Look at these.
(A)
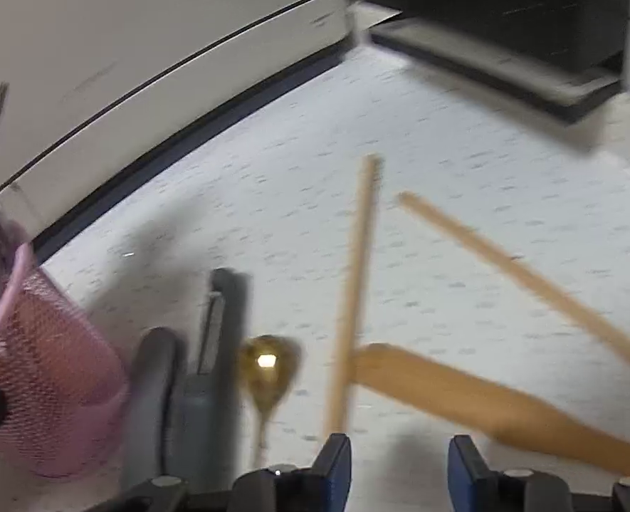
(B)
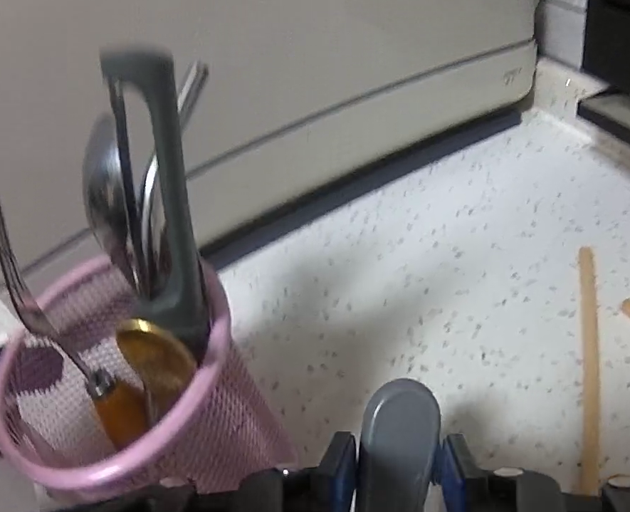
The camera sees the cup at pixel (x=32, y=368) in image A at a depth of 189 mm.
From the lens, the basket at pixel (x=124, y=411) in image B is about 155 mm away.
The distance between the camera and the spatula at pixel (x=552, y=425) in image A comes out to 181 mm.
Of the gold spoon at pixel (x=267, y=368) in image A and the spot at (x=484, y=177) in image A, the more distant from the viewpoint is the spot at (x=484, y=177) in image A.
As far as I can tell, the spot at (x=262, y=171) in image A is 333 mm from the camera.
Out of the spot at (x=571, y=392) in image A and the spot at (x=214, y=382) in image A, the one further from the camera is the spot at (x=214, y=382) in image A.
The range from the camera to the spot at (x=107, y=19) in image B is 204 mm.
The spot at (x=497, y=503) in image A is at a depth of 86 mm.
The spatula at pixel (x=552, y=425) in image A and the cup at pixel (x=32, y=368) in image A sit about 205 mm from each other.
